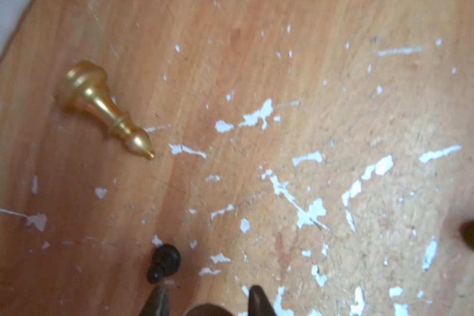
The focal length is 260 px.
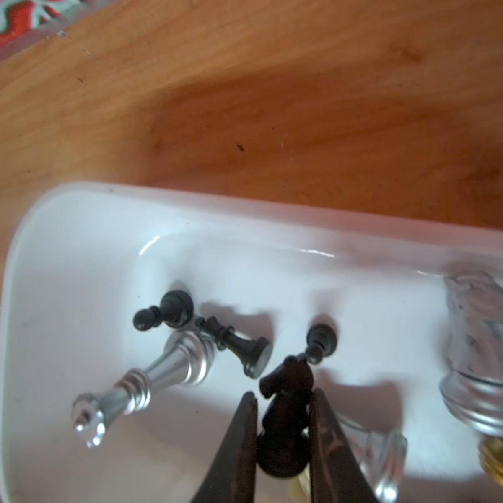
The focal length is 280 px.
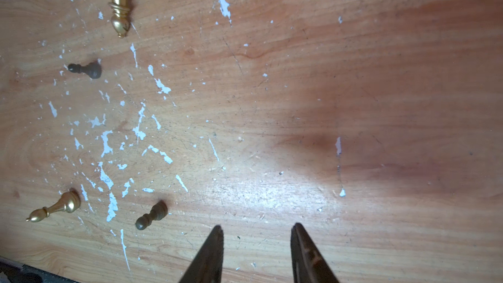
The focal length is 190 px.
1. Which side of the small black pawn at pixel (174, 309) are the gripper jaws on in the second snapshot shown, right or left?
right
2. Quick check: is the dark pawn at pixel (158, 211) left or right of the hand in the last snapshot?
left
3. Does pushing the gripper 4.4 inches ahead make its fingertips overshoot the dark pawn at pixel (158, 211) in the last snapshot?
yes
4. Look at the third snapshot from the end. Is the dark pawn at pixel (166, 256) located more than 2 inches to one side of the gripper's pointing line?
no
